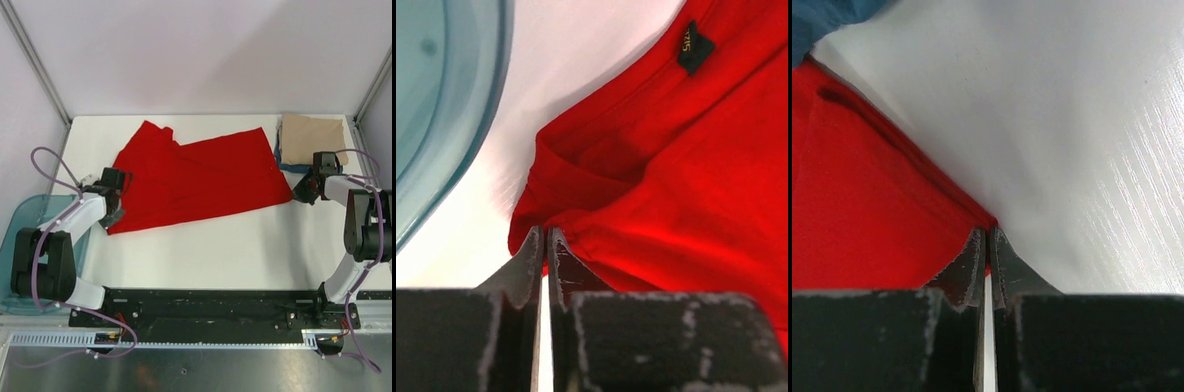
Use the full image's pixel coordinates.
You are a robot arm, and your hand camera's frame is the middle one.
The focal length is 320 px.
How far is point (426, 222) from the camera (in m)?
0.195
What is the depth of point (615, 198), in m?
0.171
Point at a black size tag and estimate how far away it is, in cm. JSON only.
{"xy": [694, 47], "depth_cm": 14.6}
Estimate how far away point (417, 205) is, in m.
0.192
